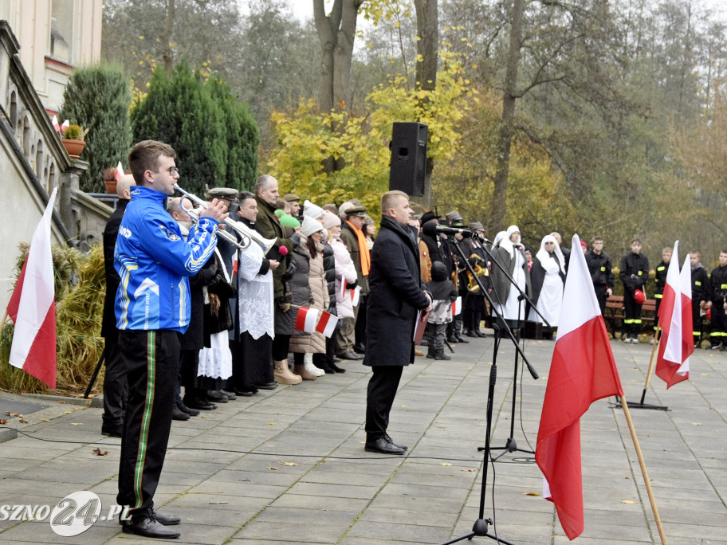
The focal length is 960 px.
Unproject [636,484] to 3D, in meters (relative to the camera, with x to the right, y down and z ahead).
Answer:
(2.01, 1.56, 7.04)

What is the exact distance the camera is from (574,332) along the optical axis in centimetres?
491

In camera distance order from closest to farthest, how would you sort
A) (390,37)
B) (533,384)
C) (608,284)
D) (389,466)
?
(389,466) → (533,384) → (608,284) → (390,37)

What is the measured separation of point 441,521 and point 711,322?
51.6 feet

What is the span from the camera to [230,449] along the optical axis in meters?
7.53

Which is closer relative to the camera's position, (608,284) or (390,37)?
(608,284)

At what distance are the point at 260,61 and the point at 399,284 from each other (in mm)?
33908

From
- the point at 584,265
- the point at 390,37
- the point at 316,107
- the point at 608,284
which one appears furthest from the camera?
the point at 390,37

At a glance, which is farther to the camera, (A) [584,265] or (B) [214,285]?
(B) [214,285]

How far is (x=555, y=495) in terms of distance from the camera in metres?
4.83

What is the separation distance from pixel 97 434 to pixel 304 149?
13367 mm

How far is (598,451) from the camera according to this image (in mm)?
8316

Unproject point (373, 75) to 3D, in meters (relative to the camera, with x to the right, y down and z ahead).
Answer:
(0.34, -6.72, 32.59)

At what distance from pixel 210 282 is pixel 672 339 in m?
5.15

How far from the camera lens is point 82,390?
9.32 meters

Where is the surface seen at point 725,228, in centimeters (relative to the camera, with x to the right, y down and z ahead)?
(1441, -176, 3801)

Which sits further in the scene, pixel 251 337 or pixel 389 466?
pixel 251 337

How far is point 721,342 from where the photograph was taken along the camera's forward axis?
19739mm

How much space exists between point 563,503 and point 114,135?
46.1ft

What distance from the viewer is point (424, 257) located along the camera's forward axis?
14757mm

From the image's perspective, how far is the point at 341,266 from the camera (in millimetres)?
12433

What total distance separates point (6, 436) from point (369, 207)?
13.3 m

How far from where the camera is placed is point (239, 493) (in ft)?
20.4
